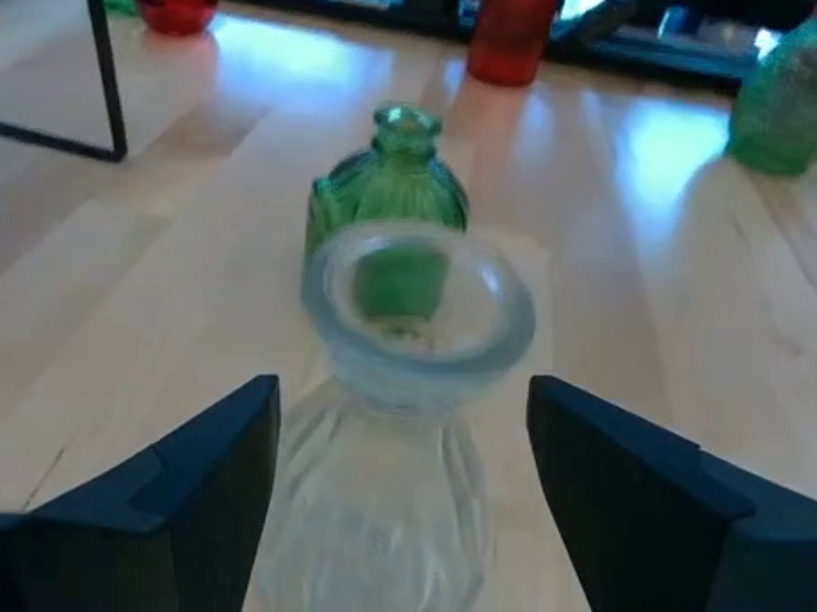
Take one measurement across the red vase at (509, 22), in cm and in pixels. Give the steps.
Real size ≈ 5.7 cm
Opposite edges: (479, 14), (549, 33)
Size in the image = √((549 − 479)² + (33 − 14)²) = 73 px
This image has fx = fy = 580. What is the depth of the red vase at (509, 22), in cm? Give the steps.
Distance = focal length × real size ÷ size in the image = 580 × 5.7 ÷ 73 = 45.3 cm
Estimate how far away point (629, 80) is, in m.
0.51
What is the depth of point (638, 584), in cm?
7.2
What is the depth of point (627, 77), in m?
0.52
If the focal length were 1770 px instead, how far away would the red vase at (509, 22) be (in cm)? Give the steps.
Distance = focal length × real size ÷ size in the image = 1770 × 5.7 ÷ 73 = 138.2 cm
